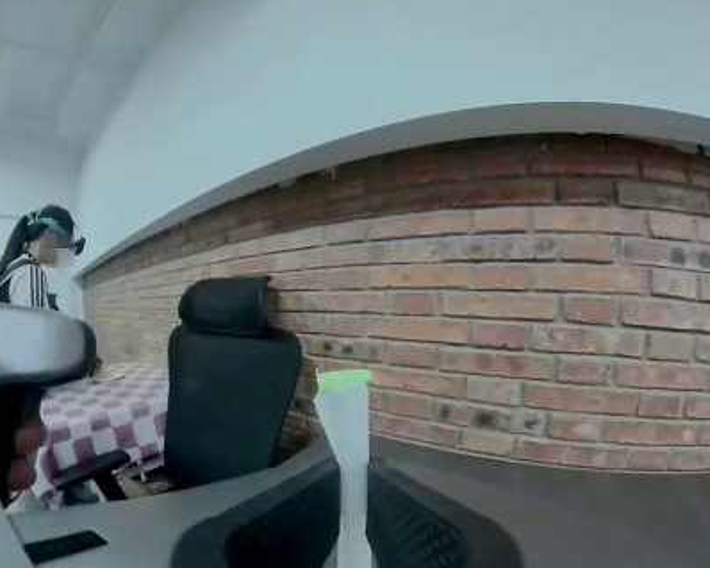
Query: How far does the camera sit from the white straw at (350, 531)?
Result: about 87 mm
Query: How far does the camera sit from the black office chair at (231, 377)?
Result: about 640 mm
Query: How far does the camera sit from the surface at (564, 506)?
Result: about 273 mm
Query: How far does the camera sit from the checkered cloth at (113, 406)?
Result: about 615 mm
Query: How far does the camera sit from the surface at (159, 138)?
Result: about 984 mm
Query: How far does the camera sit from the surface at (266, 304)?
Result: about 642 mm
